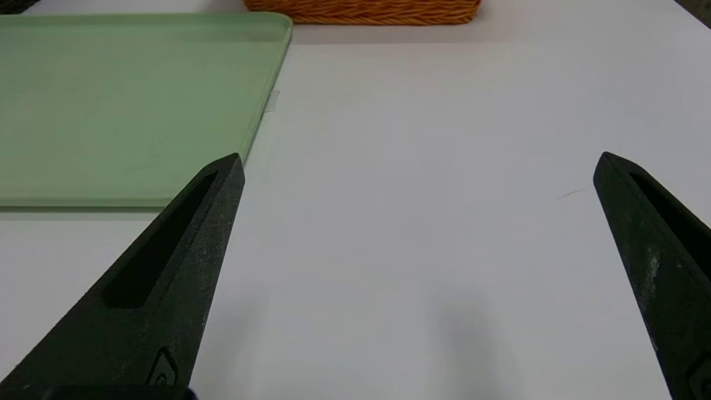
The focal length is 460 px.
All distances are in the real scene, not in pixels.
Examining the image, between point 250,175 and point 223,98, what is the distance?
0.319 feet

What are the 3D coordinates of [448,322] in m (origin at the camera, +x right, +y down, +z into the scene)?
(0.043, 0.056, 0.208)

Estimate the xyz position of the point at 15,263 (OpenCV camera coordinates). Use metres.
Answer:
(-0.177, 0.033, 0.248)

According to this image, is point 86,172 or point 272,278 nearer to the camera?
point 272,278

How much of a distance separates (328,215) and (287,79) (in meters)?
0.16

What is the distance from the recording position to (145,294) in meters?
0.08

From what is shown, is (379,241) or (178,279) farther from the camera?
(379,241)

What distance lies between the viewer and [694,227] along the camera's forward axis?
0.09 metres

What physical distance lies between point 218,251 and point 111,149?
255 millimetres

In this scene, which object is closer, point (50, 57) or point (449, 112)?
point (449, 112)

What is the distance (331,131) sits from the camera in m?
0.32

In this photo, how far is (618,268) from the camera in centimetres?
22.5

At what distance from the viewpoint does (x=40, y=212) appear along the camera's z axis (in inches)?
10.84

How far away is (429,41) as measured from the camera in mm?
419

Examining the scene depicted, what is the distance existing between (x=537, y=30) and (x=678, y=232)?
0.40 m

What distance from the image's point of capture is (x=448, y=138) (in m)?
0.31

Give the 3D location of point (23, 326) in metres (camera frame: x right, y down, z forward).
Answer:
(-0.154, 0.058, 0.220)

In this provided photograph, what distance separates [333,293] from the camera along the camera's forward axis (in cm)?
22.3

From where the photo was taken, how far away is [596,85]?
352 millimetres

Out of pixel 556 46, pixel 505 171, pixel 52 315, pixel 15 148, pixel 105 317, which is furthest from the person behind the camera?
pixel 556 46

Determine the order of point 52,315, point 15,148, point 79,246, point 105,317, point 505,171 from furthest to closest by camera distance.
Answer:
point 15,148 → point 505,171 → point 79,246 → point 52,315 → point 105,317

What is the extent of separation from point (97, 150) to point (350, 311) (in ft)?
0.70

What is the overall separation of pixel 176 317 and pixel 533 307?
176mm
